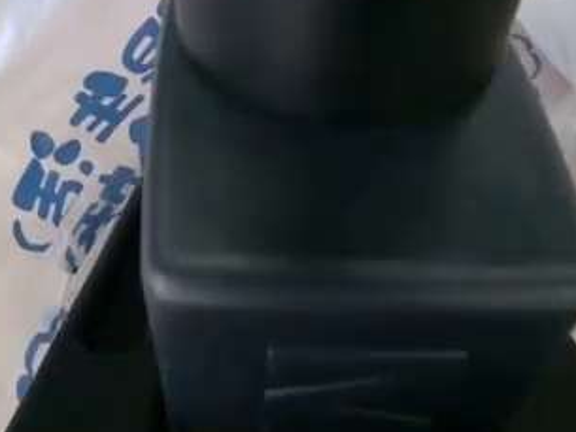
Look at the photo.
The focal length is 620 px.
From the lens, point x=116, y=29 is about 6.5 inches away.
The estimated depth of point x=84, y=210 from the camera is 7.2 inches.
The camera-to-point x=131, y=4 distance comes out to 6.4 inches.
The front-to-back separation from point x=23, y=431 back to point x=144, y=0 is 3.8 inches.
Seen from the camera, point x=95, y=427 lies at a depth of 2.8 inches.
